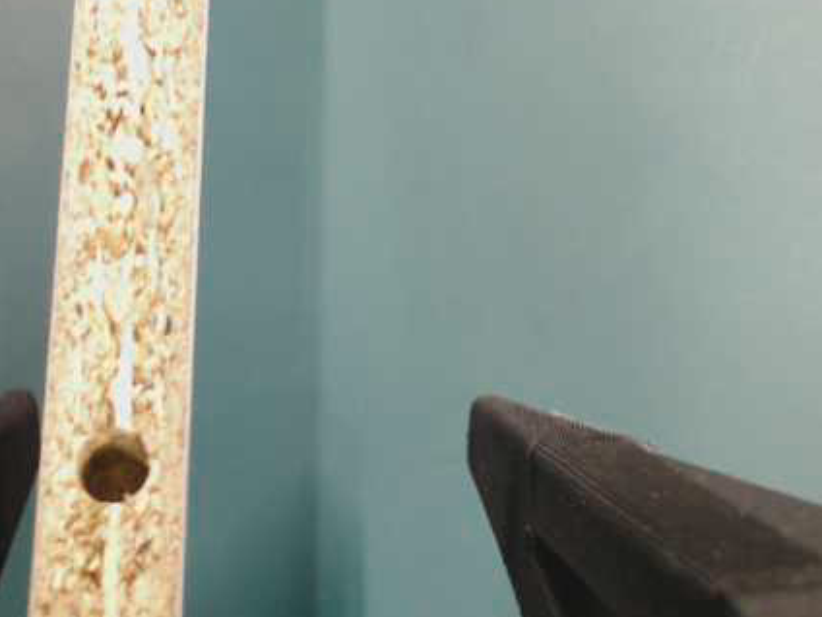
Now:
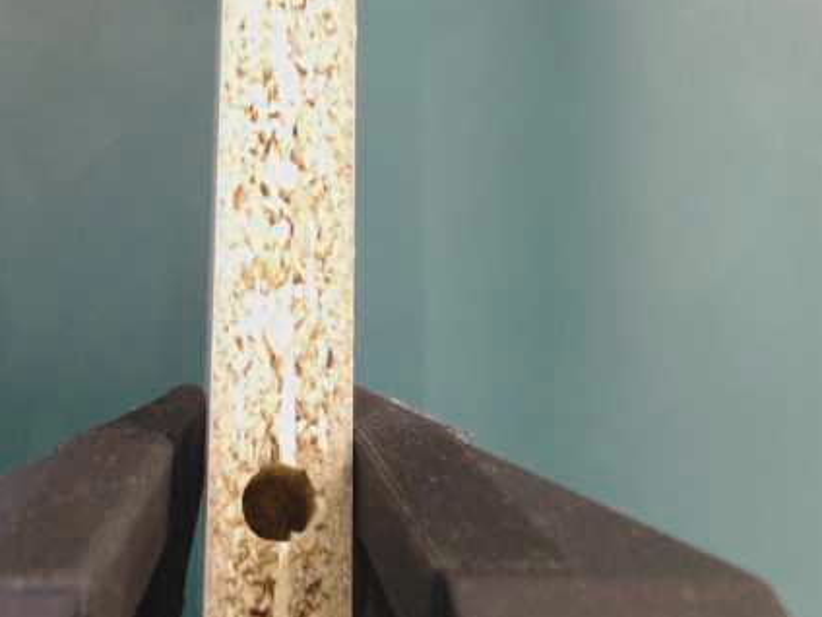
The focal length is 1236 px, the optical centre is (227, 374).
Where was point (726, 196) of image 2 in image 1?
[632, 184]
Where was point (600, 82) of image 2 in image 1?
[505, 78]
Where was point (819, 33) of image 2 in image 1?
[718, 26]
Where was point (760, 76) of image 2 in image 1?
[662, 68]
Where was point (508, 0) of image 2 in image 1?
[414, 3]
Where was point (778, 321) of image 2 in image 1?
[689, 302]
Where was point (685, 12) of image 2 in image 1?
[586, 9]
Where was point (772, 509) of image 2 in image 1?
hidden
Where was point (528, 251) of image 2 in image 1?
[440, 241]
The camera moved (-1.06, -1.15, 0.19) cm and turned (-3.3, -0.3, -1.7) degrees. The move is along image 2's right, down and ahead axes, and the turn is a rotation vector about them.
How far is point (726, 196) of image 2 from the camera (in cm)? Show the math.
Same point in image 1: (632, 184)
Lens distortion: small
Without the rotation = (632, 184) rotated by (3.3, 0.3, 1.7) degrees = (650, 122)
Shift in x = 650 - 726 = -76 px
Pixels from centre = 650 - 227 = 423 px
Depth = (focal length * move right - pixels from centre * move ahead) / shift = (1236 * (-1.06) - 423 * 0.19) / (-76) = (-1310.16 - 80.37) / (-76) = -1390.53 / (-76) = 18.3 cm
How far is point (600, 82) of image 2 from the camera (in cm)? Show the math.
Same point in image 1: (505, 78)
Lens distortion: small
Without the rotation = (505, 78) rotated by (3.3, 0.3, 1.7) degrees = (526, 10)
Shift in x = 526 - 600 = -74 px
Pixels from centre = 526 - 227 = 299 px
Depth = (focal length * move right - pixels from centre * move ahead) / shift = (1236 * (-1.06) - 299 * 0.19) / (-74) = (-1310.16 - 56.81) / (-74) = -1366.97 / (-74) = 18.5 cm
